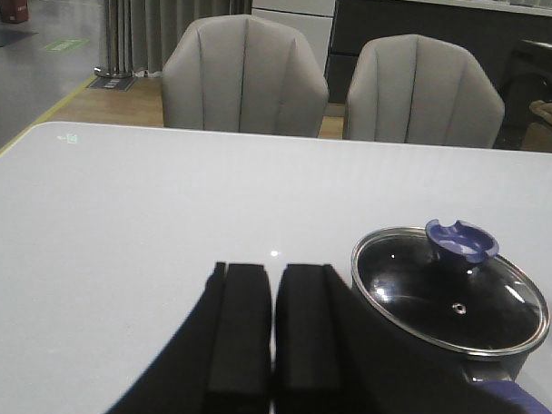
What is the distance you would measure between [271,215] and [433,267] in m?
0.285

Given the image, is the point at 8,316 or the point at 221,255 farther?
the point at 221,255

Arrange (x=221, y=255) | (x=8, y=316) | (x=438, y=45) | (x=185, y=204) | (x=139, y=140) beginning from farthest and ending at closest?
(x=438, y=45)
(x=139, y=140)
(x=185, y=204)
(x=221, y=255)
(x=8, y=316)

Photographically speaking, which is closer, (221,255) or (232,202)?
(221,255)

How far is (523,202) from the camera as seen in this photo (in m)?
0.766

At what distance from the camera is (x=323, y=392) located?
0.076 meters

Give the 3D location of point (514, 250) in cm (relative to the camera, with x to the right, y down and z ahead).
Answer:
(33.2, 6.0, 62.5)

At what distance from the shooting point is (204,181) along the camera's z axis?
28.12 inches

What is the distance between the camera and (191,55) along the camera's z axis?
117.5 cm

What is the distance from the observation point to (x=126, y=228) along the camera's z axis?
577 mm

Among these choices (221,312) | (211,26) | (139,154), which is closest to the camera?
(221,312)

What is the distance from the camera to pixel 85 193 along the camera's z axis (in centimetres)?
64.2

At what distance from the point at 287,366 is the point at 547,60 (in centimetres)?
213.0

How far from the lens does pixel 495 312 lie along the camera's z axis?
0.366m

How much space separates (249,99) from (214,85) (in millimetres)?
108

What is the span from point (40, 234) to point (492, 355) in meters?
0.498

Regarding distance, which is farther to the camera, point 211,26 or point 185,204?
point 211,26

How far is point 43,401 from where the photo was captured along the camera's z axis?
36.2 centimetres

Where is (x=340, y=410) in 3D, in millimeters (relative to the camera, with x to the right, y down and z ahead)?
(11, 34, 76)

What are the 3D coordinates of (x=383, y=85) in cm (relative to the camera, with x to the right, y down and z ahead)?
(31.1, -35.1, 127.7)

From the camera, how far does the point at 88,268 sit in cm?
50.3

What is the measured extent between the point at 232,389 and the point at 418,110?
1366 mm

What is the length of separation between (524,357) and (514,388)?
0.039m
